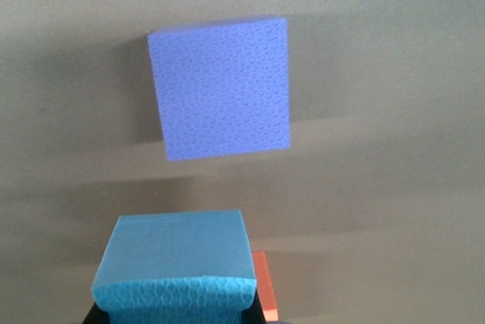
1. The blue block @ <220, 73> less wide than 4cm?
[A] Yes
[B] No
[B] No
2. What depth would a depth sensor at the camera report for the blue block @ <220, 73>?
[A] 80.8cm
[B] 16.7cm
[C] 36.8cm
[B] 16.7cm
